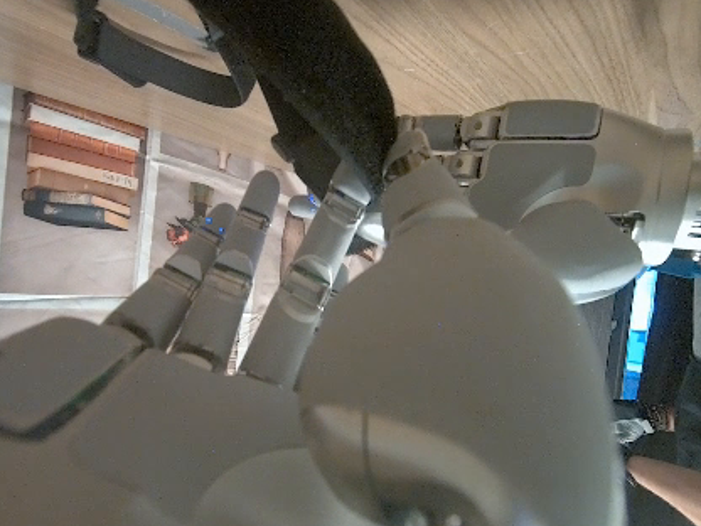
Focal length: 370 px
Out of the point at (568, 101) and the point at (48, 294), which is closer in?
The point at (568, 101).

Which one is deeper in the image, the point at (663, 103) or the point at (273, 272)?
The point at (273, 272).

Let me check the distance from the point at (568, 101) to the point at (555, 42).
10.7 cm.

